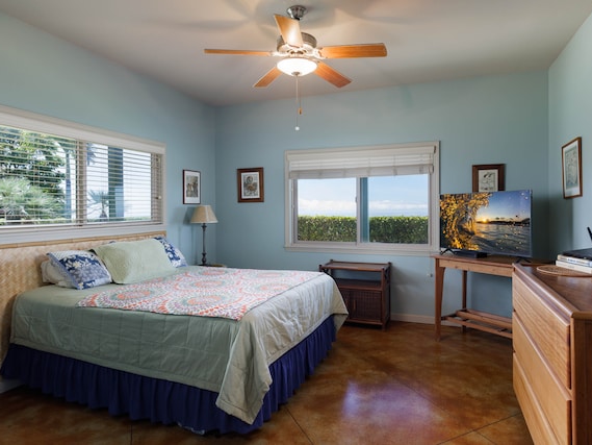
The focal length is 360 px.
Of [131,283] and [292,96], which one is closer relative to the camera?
[131,283]

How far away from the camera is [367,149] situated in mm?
4205

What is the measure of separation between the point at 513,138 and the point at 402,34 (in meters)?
1.72

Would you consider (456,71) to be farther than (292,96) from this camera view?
No

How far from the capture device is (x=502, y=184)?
3707 millimetres

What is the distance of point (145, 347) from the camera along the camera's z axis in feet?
7.06

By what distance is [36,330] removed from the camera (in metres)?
2.52

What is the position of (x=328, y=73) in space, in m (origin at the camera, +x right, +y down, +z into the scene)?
(0.25, -1.16, 2.84)

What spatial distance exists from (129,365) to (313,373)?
1354 mm

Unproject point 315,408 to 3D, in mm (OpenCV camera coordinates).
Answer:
(131, 1208, 2370)

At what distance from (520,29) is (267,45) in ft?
6.55

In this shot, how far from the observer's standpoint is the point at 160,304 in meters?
2.28

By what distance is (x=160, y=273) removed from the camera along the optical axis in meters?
3.27

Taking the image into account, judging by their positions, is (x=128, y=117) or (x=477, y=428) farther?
(x=128, y=117)

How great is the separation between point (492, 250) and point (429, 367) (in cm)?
119

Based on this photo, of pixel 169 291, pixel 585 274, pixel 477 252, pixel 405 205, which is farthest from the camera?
pixel 405 205

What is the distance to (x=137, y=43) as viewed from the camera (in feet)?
10.1

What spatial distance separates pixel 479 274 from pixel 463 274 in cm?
19

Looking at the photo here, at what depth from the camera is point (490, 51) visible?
3153 millimetres

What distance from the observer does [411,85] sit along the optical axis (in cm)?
401

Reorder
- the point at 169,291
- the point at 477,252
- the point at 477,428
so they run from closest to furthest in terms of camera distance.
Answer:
the point at 477,428 < the point at 169,291 < the point at 477,252

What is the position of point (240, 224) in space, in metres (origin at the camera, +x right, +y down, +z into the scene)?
(-0.73, 0.03, 4.89)

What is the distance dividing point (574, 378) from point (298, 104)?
4017 mm
